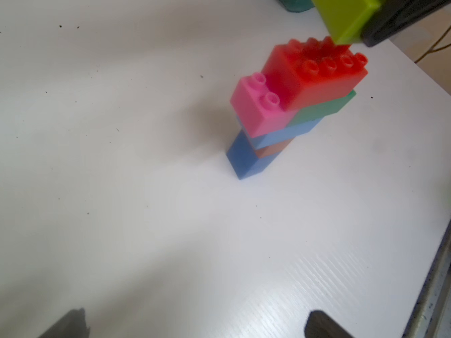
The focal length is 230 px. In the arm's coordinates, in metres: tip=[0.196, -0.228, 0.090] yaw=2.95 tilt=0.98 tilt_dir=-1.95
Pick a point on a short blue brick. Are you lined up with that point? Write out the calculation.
Short blue brick: at (248, 165)
Spot straight below the gripper: (168, 320)
Error right in the picture ≈ 0.063 m
Error up in the picture ≈ 0.119 m
Picture right, in the arm's axes = (cos(yaw), sin(yaw)) = (cos(2.95), sin(2.95)) = (-0.982, 0.190)
Picture up, in the arm's axes = (-sin(yaw), cos(yaw)) = (-0.190, -0.982)
Move = error right × picture right + error up × picture up = 0.063 × (-0.982, 0.190) + 0.119 × (-0.190, -0.982) = (-0.084, -0.105) m
Goal = tip + move = (0.196, -0.228) + (-0.084, -0.105) = (0.112, -0.333) m
Distance to move = √((-0.084)² + (-0.105)²) = 0.134 m
Lined up (within 0.02 m)? 0.134 ≥ 0.02, so no
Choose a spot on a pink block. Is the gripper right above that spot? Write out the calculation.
Pink block: at (263, 117)
Spot straight below the gripper: (168, 320)
Error right in the picture ≈ 0.042 m
Error up in the picture ≈ 0.109 m
Picture right, in the arm's axes = (cos(yaw), sin(yaw)) = (cos(2.95), sin(2.95)) = (-0.982, 0.190)
Picture up, in the arm's axes = (-sin(yaw), cos(yaw)) = (-0.190, -0.982)
Move = error right × picture right + error up × picture up = 0.042 × (-0.982, 0.190) + 0.109 × (-0.190, -0.982) = (-0.062, -0.099) m
Goal = tip + move = (0.196, -0.228) + (-0.062, -0.099) = (0.134, -0.327) m
Distance to move = √((-0.062)² + (-0.099)²) = 0.117 m
Lined up (within 0.02 m)? 0.117 ≥ 0.02, so no
